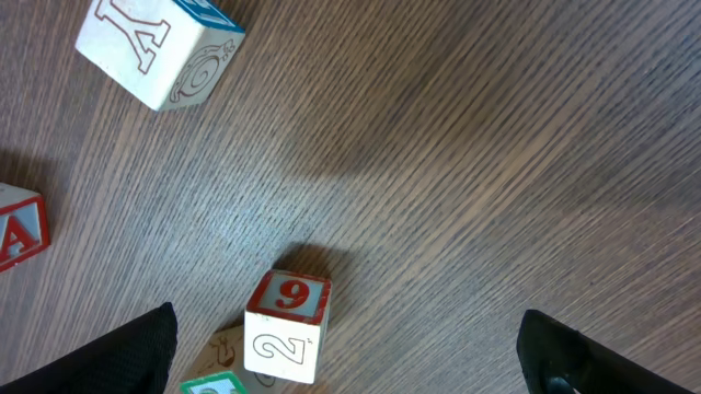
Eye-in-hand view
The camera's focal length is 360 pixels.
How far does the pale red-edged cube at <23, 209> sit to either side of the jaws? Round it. 14 centimeters to the left
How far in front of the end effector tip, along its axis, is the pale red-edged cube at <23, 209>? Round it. 6 centimeters
